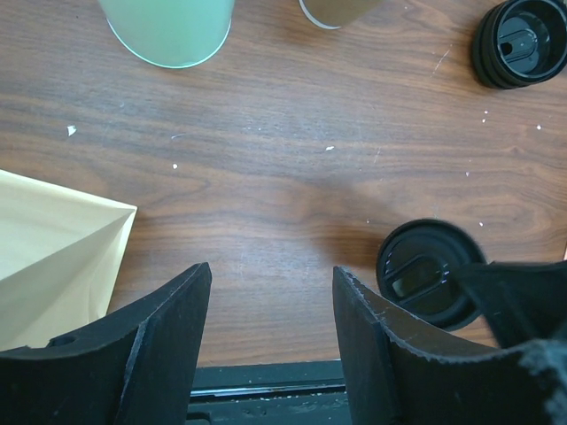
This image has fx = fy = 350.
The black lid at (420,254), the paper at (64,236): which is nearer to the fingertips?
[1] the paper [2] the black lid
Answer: 2
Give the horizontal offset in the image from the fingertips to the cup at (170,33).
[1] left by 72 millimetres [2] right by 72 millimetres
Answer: 1
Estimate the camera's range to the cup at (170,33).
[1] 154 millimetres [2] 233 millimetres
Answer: 2
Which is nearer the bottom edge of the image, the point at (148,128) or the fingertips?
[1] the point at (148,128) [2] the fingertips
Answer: 2
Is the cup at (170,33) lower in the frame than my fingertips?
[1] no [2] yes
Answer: 1
